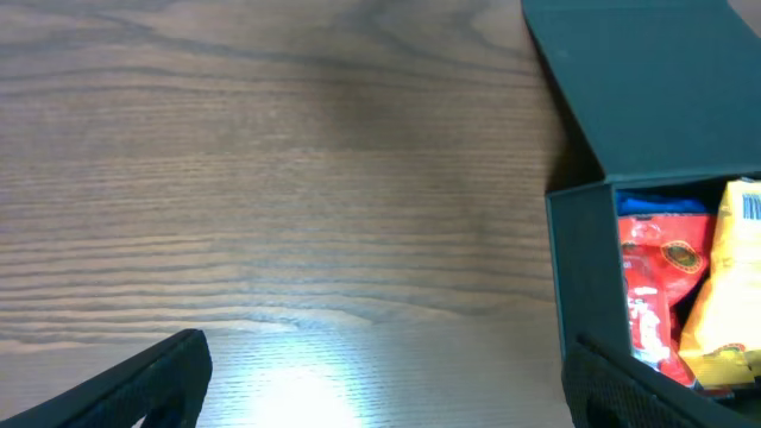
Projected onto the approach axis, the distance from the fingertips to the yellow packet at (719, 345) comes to 6 in.
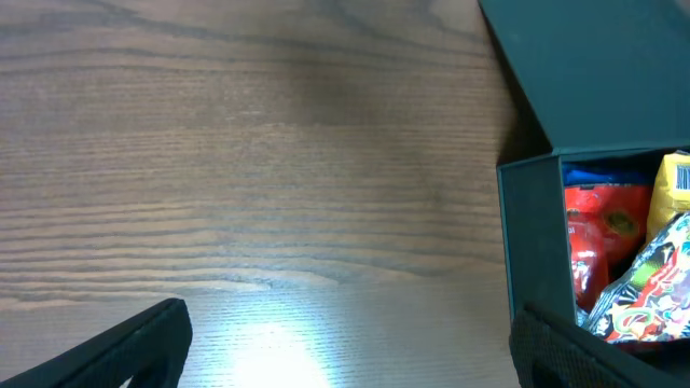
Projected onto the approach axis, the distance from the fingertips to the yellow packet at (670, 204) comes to 7 in.
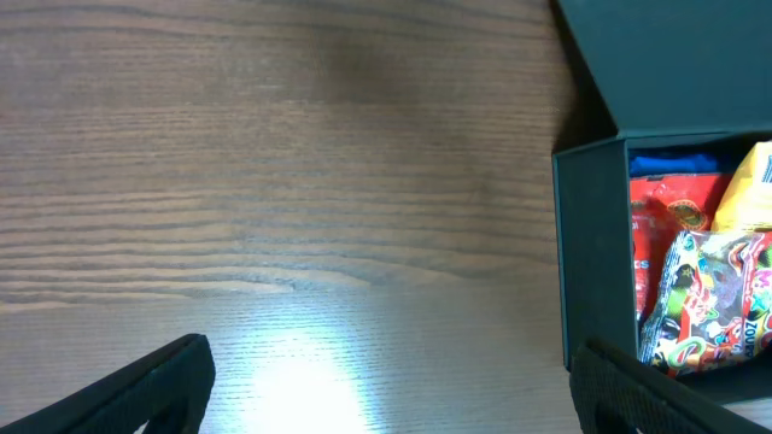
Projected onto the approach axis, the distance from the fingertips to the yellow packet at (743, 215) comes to 7 in.
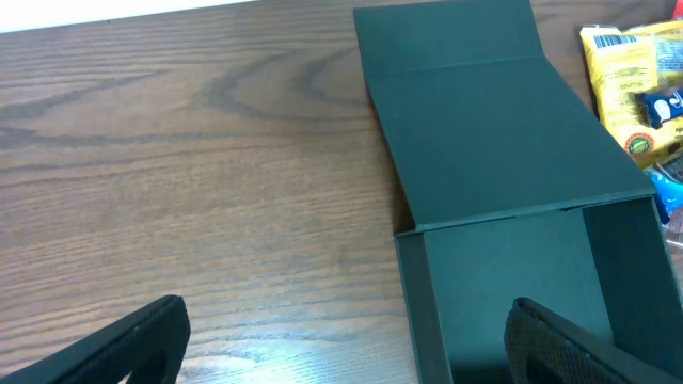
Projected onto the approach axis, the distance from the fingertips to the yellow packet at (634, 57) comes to 12 in.
